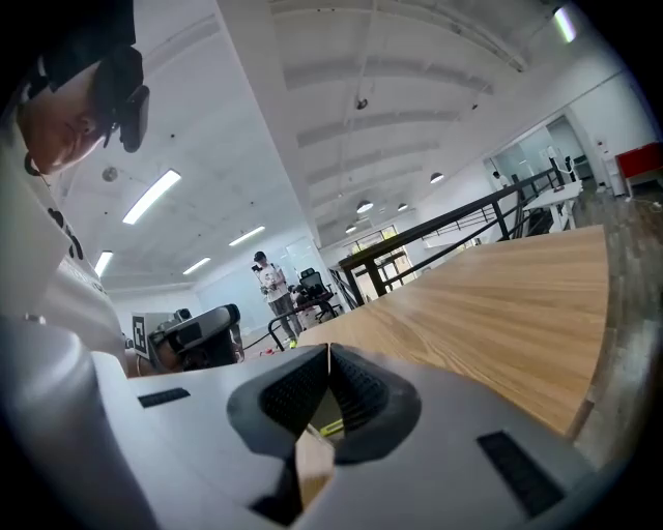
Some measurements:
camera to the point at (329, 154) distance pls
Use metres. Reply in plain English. 3.48m, roughly.
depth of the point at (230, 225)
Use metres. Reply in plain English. The depth is 4.60m.
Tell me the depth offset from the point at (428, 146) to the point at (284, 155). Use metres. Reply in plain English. Estimated -2.89m.
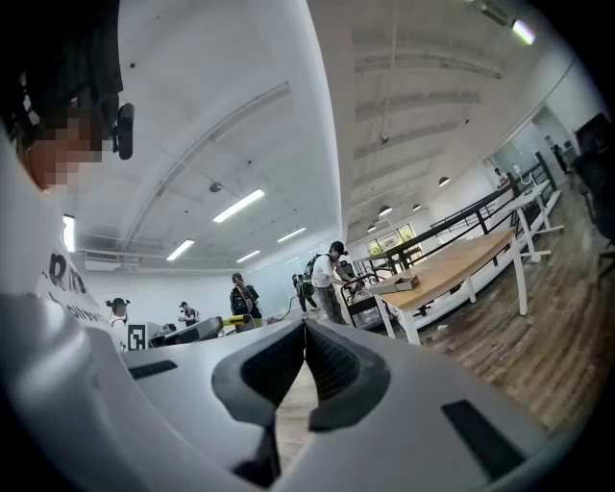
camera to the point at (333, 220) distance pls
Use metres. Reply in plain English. 6.65m, roughly.
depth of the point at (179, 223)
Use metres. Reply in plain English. The depth is 3.25m.
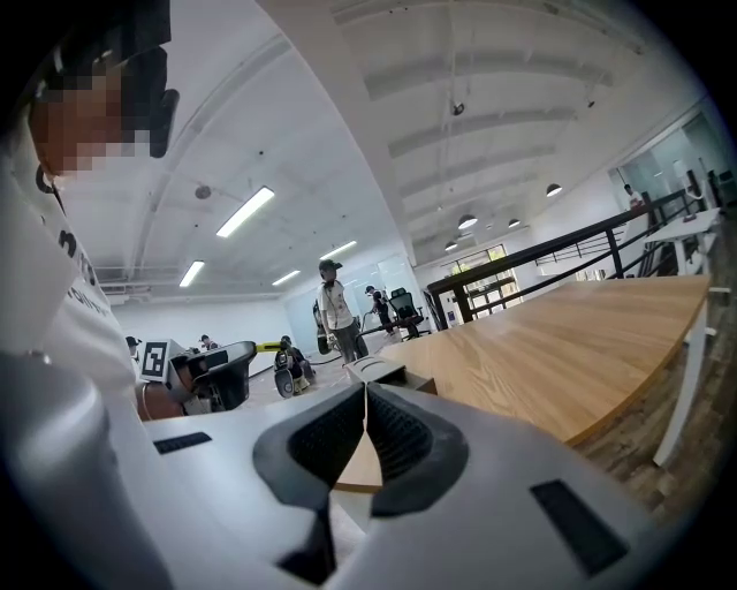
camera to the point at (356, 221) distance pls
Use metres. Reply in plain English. 5.09m, roughly.
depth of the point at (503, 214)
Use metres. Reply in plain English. The depth is 5.59m.
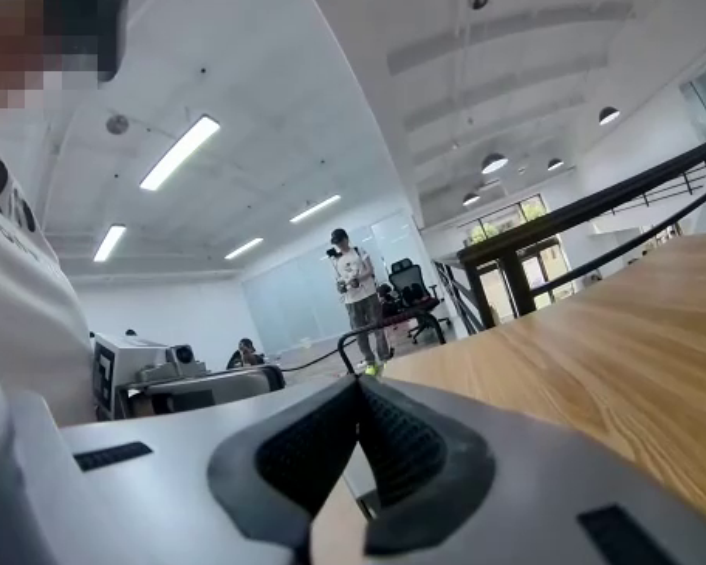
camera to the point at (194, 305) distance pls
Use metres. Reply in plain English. 5.29m, roughly.
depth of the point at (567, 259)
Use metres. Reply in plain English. The depth is 5.65m.
